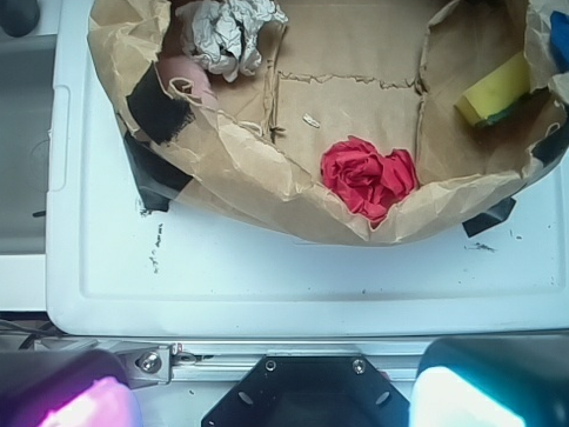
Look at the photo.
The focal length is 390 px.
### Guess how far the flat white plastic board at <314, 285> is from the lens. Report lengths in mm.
276 millimeters.

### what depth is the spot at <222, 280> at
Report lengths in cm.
27.5 centimeters.

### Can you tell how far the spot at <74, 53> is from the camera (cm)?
29.6 centimeters.

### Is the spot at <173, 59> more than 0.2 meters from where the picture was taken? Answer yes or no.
Yes.

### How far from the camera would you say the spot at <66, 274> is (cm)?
27.3 centimeters.

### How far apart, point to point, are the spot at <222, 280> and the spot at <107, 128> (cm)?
14.5 centimeters.

